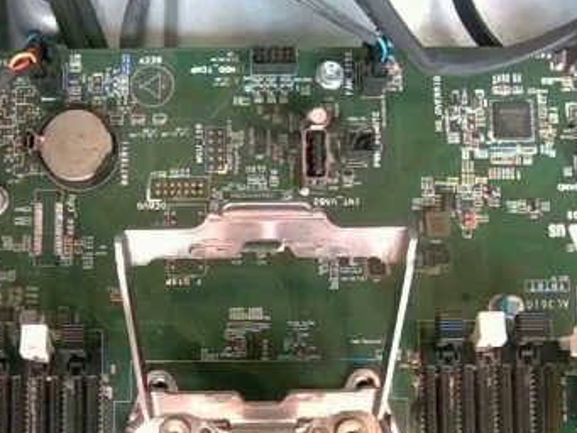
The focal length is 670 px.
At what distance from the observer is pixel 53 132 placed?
18.4 centimetres

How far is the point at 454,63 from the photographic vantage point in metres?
0.189

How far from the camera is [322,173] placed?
180mm

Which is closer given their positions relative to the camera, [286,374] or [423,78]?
[286,374]

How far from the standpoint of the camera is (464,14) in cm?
21.0

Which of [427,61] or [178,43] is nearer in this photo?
[427,61]

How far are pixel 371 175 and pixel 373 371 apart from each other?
0.180ft

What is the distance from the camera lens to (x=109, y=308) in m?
0.180

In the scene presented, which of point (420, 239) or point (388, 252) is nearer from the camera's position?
point (388, 252)

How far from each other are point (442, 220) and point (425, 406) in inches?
2.01

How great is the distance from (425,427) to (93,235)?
10.5 centimetres

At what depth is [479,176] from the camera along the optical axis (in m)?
0.195

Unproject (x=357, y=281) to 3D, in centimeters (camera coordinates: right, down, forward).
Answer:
(1.9, 1.8, 18.7)

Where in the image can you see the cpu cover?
(264, 237)

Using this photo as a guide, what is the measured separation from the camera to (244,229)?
0.142 meters

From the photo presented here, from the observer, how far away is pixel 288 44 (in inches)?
8.46

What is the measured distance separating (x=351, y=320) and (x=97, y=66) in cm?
10.2

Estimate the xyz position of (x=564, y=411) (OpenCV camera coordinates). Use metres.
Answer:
(0.071, 0.050, 0.173)
